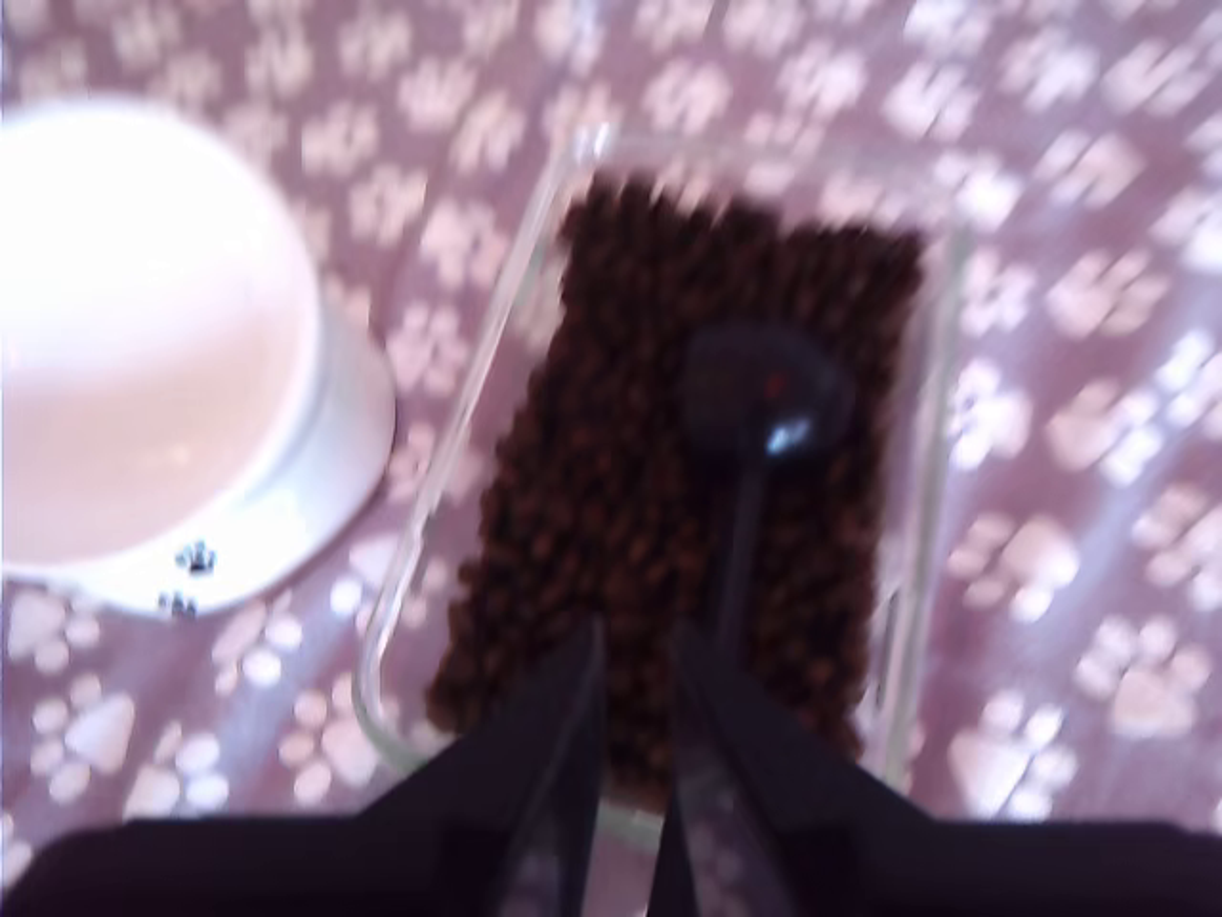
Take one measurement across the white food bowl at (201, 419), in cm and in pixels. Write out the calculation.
Actual span ~ 13.9 cm
Opposite edges: (195, 126), (199, 611)
Span in pixels = sqrt((199 - 195)**2 + (611 - 126)**2) = 485 px
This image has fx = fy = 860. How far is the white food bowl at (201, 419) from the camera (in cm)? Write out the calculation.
Depth = focal length * actual span / span in pixels = 860 * 13.9 / 485 = 24.6 cm
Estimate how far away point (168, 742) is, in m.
0.247
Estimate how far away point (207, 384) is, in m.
0.244
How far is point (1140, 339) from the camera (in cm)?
27.2
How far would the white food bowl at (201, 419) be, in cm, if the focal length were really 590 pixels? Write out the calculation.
Depth = focal length * actual span / span in pixels = 590 * 13.9 / 485 = 16.9 cm
